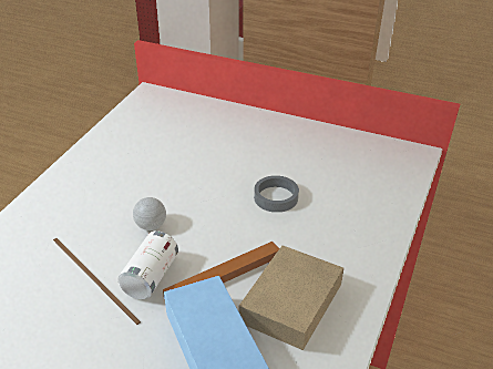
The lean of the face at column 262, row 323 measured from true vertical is 0 deg.
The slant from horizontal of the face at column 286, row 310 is 0 deg.
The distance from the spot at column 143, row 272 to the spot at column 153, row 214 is 16.5 cm.
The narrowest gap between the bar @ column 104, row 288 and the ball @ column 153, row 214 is 13.1 cm.
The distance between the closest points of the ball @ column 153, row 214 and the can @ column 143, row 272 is 4.1 cm.
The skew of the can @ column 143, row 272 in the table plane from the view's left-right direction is 70 deg.
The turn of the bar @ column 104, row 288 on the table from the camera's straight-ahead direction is 43 deg.
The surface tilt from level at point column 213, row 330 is 0 deg.
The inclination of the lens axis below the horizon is 38 deg.
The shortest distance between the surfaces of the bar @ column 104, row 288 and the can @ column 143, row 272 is 1.7 cm.
